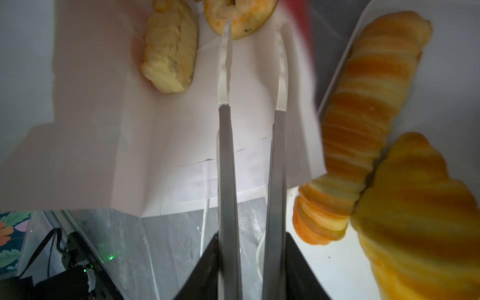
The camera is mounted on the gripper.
Question: If this photo were rotated 180 degrees, would the pale croissant end up to the left or right of the long ridged loaf?
Answer: Right

Question: Rotate the picture 90 degrees anticlockwise: which edge, bottom or top, is the long ridged loaf now closer to?
Answer: Top

